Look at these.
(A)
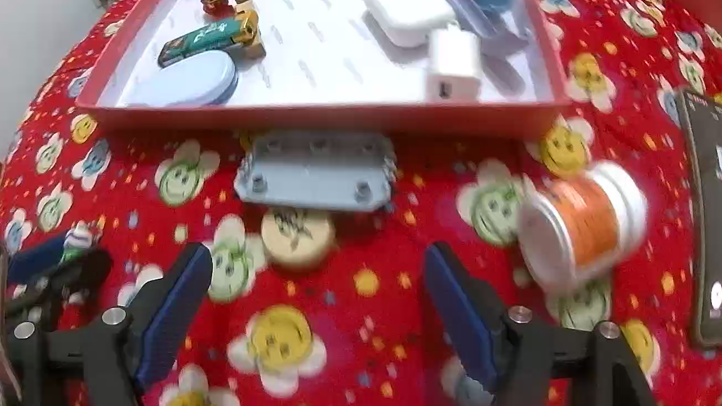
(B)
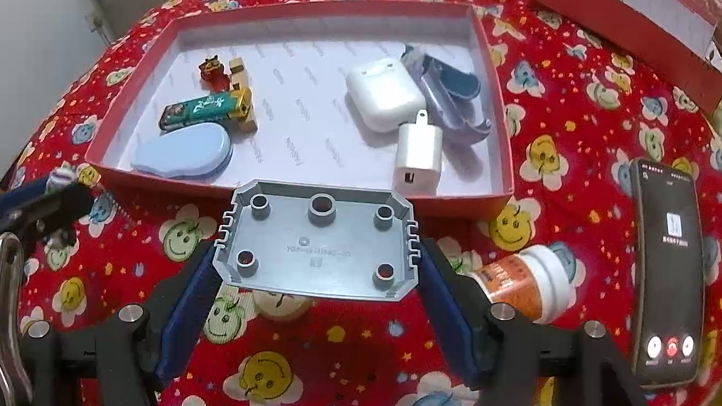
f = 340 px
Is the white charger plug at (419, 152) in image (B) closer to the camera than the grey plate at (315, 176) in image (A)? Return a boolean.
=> false
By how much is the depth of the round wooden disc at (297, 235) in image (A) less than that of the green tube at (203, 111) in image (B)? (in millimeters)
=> 98 mm
